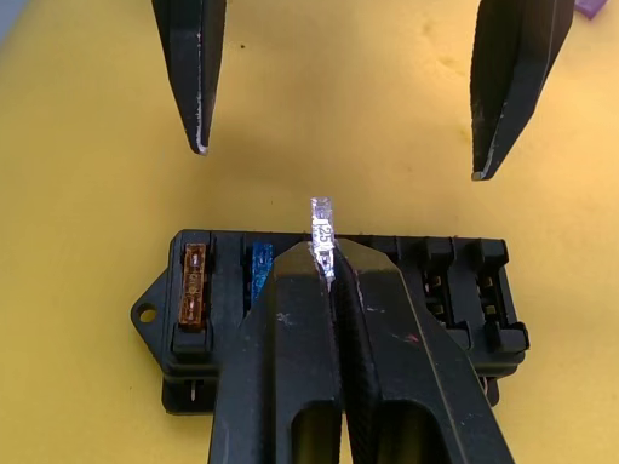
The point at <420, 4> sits 211 mm from the camera.
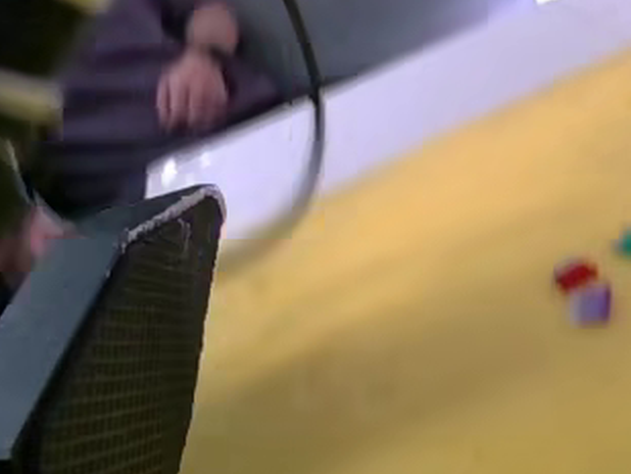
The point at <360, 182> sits 553 mm from the camera.
